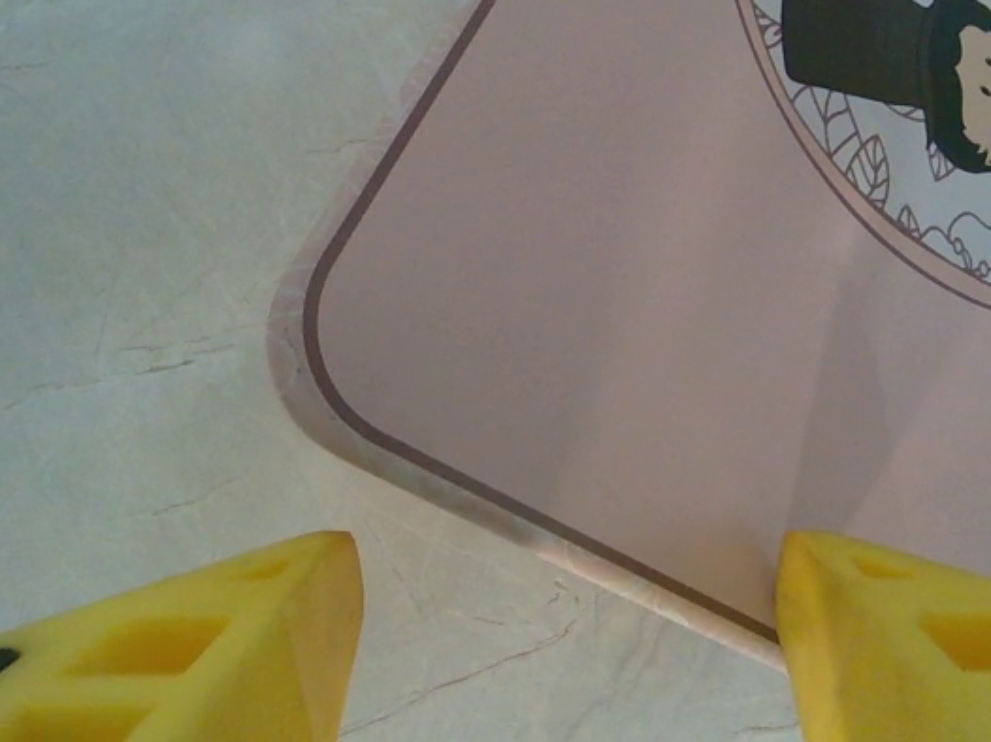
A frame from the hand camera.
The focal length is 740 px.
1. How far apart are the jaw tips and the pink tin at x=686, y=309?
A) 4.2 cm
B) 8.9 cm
A)
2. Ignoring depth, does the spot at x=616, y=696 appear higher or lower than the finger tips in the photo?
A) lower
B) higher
A)
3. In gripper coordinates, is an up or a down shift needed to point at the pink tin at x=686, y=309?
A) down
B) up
B)
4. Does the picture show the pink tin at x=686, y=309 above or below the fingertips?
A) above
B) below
A)
